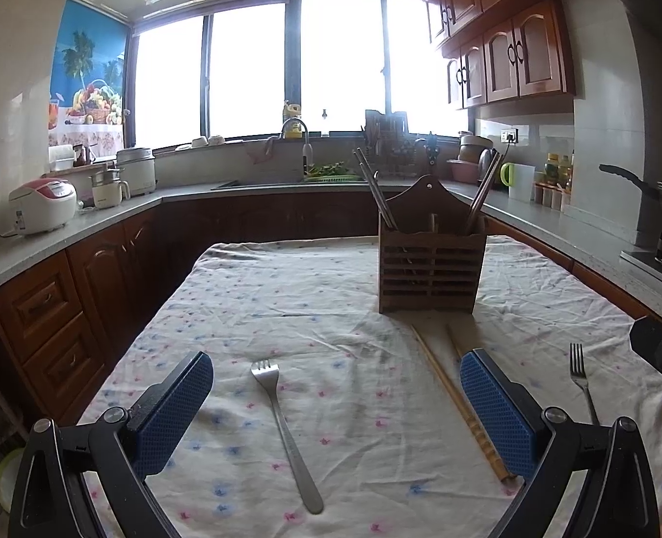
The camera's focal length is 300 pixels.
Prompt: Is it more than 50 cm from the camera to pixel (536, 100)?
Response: Yes

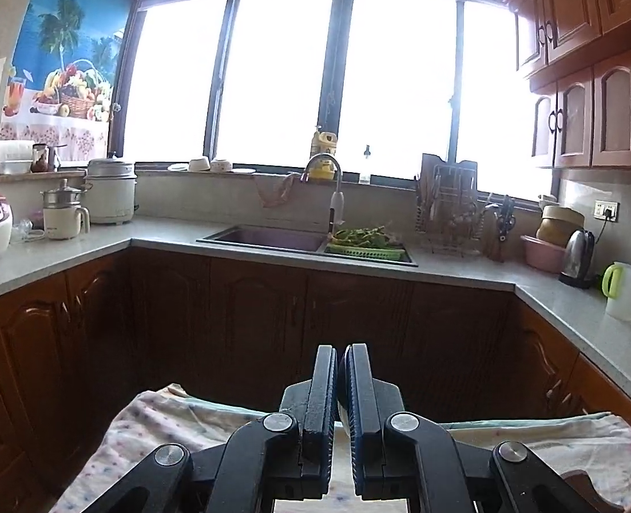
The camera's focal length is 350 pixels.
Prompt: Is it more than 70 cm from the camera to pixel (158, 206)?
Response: Yes

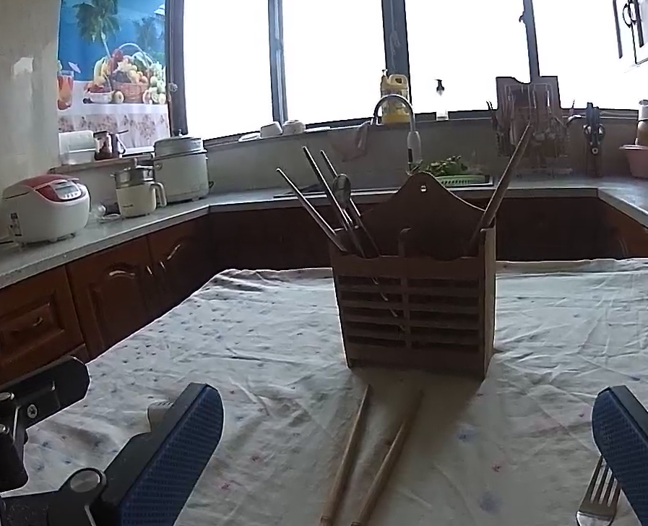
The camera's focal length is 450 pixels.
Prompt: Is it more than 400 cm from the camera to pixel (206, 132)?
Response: No

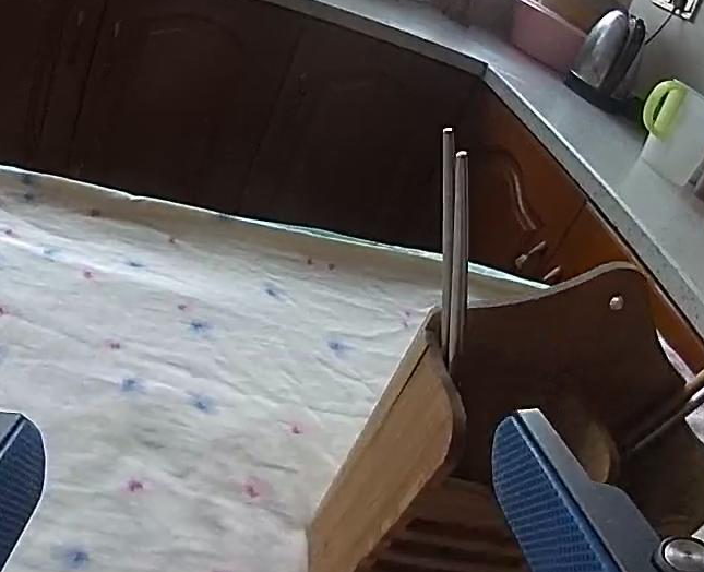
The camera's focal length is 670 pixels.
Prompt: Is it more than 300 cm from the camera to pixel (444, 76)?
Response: No

